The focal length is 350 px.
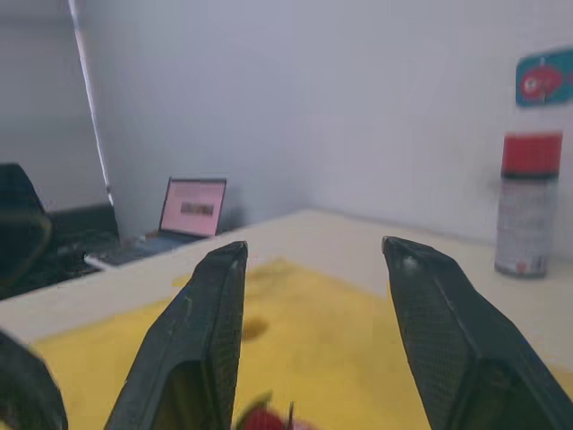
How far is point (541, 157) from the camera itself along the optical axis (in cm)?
40.5

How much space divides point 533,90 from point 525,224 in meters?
0.195

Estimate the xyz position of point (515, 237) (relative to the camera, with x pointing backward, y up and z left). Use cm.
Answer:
(-44.1, -3.2, -29.1)

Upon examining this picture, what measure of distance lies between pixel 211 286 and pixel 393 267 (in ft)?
0.159

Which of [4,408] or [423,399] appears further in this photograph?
[4,408]

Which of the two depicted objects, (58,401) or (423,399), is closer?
(423,399)

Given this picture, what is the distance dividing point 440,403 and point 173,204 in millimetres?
1180

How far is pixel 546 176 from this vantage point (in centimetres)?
41.0

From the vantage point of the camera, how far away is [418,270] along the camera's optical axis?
3.03 inches

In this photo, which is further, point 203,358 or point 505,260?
point 505,260

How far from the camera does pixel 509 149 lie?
0.431 m

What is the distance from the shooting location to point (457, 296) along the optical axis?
6.6cm

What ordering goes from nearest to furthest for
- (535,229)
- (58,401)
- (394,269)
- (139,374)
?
(139,374)
(394,269)
(58,401)
(535,229)

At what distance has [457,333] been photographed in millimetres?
61

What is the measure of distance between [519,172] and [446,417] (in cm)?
44.8

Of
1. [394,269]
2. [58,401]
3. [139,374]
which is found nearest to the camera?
[139,374]

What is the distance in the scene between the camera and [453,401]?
0.062 metres

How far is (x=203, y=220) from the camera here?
1056 millimetres

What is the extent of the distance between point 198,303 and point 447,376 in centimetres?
4.8

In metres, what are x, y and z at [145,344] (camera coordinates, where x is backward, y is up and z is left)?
(-0.061, -0.023, 0.025)

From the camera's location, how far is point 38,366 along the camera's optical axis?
13.0 cm

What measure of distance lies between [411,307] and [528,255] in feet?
1.474

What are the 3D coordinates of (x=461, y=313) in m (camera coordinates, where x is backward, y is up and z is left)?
(-0.063, -0.018, -0.032)
